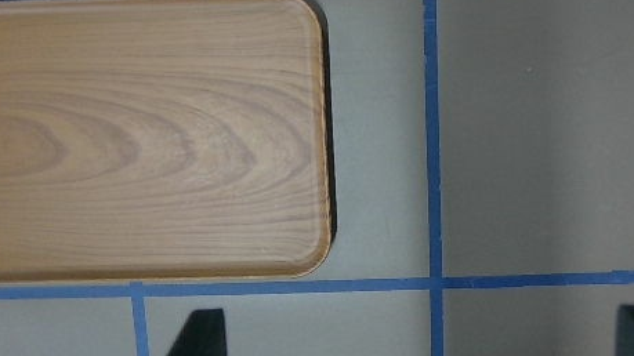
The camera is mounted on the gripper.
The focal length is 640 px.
Input: Check: the tray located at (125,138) lies to the left of the end effector? Return a boolean.
Output: True
Input: How deep is the tray relative to the fingertips, in the gripper's pointing direction? (Unit: metres)
Output: It's 0.340 m.
